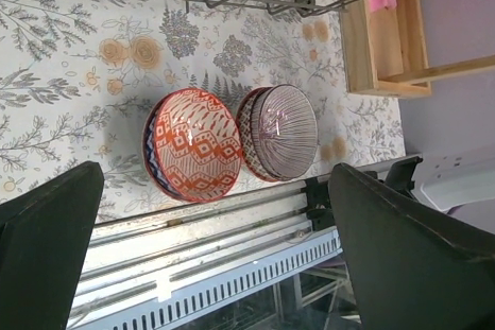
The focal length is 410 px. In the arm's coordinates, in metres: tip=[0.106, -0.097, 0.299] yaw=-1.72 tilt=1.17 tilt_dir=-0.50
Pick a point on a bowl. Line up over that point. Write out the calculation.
Bowl: at (199, 156)
Spot straight below the gripper: (13, 178)
Offset right in the image ≈ 0.186 m
Offset up in the image ≈ 0.028 m
Image right, in the arm's axes = (cos(yaw), sin(yaw)) = (cos(-1.72), sin(-1.72)) = (-0.149, -0.989)
Image up, in the arm's axes = (-sin(yaw), cos(yaw)) = (0.989, -0.149)
Move = offset right × image right + offset up × image up = 0.186 × (-0.149, -0.989) + 0.028 × (0.989, -0.149) = (0.000, -0.188) m
Target = tip + move = (0.106, -0.097) + (0.000, -0.188) = (0.106, -0.285) m
Length of the move = √(0.000² + (-0.188)²) = 0.188 m
Lined up already (within 0.02 m)? 0.188 ≥ 0.02, so no
